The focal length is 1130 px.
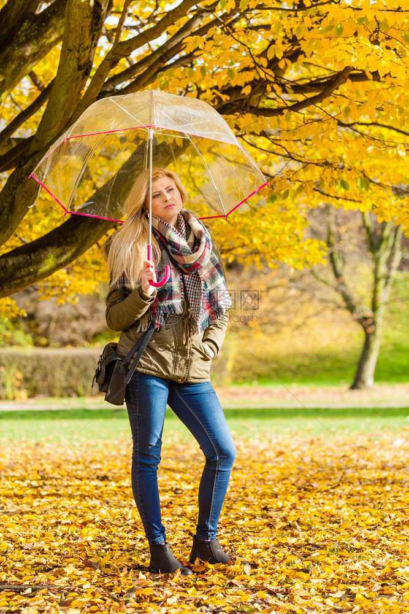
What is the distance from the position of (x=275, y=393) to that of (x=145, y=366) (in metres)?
29.8

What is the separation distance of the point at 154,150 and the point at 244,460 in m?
6.54

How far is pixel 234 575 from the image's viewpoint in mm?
5477

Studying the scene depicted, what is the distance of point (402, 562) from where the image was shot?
5852 millimetres

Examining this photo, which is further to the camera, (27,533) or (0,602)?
(27,533)

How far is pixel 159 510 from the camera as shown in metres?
5.38

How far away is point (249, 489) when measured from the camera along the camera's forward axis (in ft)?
31.8

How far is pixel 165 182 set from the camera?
18.5 feet

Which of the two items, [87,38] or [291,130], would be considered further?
[291,130]

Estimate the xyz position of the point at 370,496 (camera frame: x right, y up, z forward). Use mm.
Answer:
(1310, -1497, 8969)

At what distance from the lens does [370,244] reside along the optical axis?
106 ft

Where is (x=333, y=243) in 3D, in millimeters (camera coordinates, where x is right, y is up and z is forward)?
(3636, 1783, 31844)

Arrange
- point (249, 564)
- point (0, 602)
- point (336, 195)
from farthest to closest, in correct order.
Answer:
point (336, 195)
point (249, 564)
point (0, 602)

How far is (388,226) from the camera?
31.4 m

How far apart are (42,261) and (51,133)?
38.8 inches

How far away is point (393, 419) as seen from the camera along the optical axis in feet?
69.9

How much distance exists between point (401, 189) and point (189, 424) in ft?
20.7

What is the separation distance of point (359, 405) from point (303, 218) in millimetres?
13622

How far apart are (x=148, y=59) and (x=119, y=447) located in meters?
8.67

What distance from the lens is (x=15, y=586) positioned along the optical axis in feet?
17.1

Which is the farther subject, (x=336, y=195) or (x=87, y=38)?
(x=336, y=195)

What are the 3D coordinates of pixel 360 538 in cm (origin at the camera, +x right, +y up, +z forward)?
(93, -138, 676)

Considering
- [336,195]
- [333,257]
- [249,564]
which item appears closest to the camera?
[249,564]
